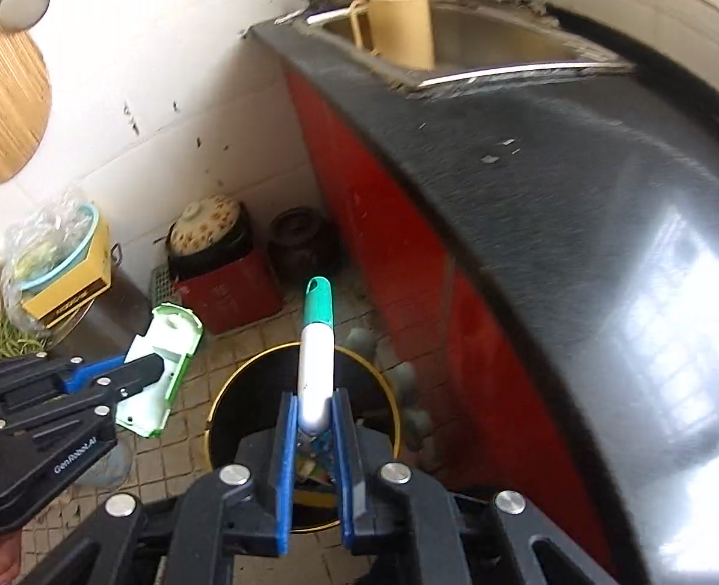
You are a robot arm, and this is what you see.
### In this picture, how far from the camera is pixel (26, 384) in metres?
0.14

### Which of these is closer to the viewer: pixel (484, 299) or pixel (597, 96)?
pixel (484, 299)

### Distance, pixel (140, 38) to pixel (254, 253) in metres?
0.65

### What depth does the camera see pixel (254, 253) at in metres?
0.95

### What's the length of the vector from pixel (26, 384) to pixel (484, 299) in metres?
0.26

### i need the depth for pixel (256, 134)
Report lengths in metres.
0.94

